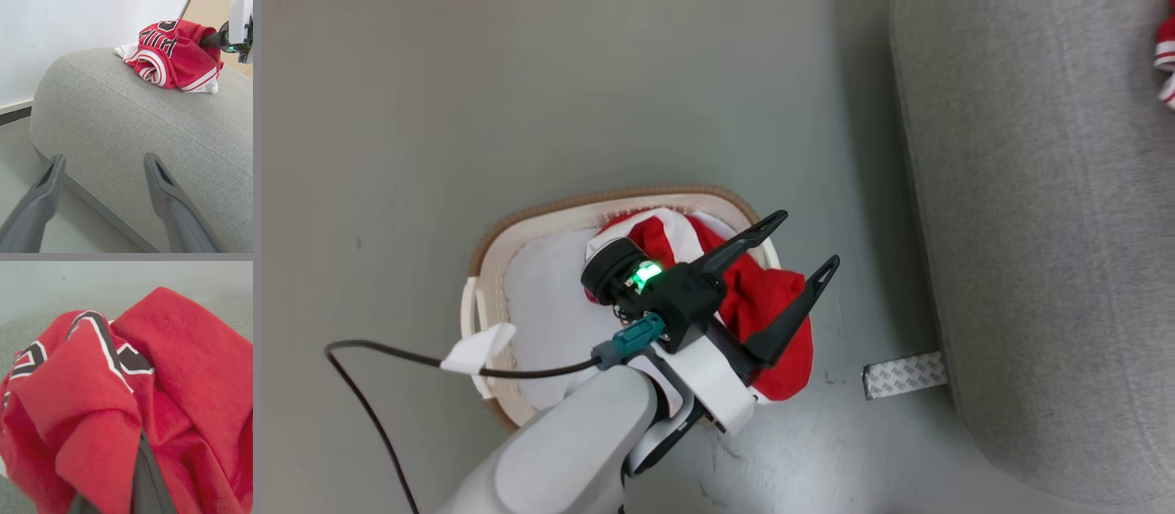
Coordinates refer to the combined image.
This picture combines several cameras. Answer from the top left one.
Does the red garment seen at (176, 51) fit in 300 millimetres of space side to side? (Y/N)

Y

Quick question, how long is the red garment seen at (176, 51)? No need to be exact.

197 millimetres

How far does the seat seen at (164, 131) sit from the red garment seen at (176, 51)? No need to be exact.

145 millimetres

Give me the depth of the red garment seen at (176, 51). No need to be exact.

337 millimetres

